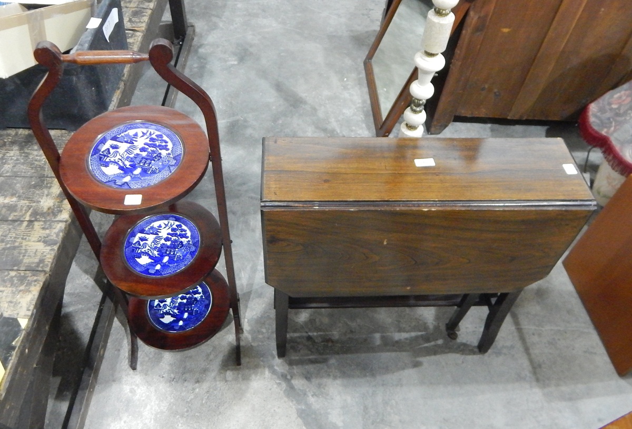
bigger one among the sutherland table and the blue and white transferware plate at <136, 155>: The sutherland table.
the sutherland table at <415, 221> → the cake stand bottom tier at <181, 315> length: 0.7m.
